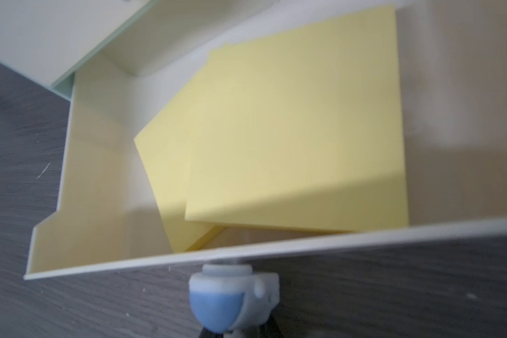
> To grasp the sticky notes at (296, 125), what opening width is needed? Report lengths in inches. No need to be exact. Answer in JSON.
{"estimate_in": 3}
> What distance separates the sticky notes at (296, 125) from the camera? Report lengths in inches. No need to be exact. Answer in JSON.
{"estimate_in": 3}
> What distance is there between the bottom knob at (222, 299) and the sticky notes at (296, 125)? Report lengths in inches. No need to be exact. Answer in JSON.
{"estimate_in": 2}
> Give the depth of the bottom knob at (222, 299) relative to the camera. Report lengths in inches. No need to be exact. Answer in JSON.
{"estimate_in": 3}
